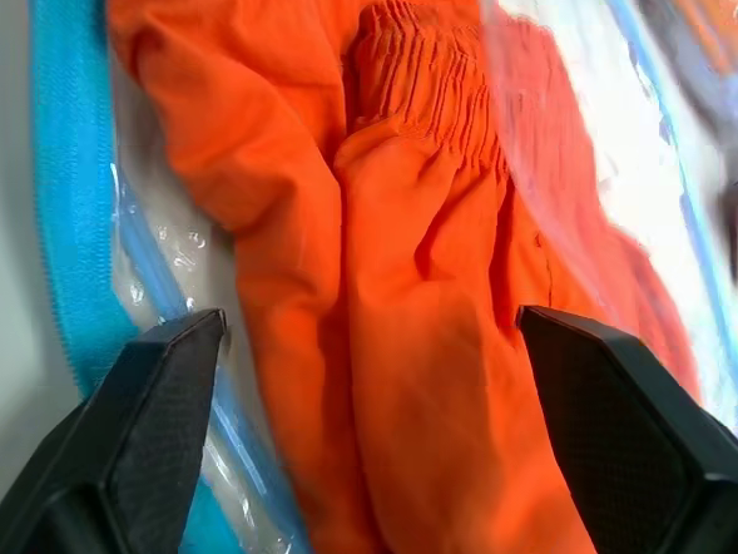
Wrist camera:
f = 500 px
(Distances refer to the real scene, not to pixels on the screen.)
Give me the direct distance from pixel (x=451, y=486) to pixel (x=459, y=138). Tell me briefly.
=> Estimated: 97 mm.
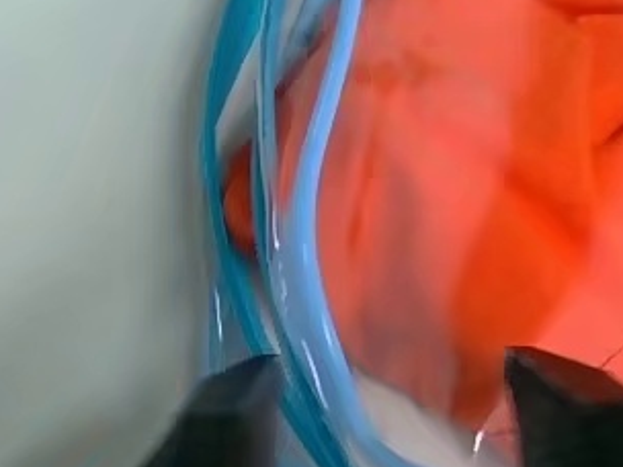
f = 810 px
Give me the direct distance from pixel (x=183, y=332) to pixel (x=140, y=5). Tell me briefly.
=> Estimated: 68 mm.
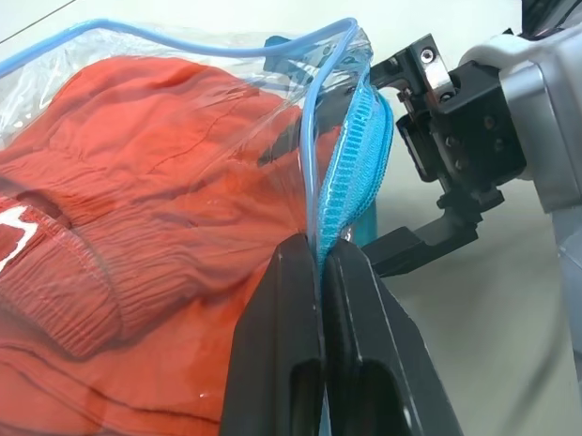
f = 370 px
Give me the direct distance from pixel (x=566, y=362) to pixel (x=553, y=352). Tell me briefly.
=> Estimated: 8 mm.
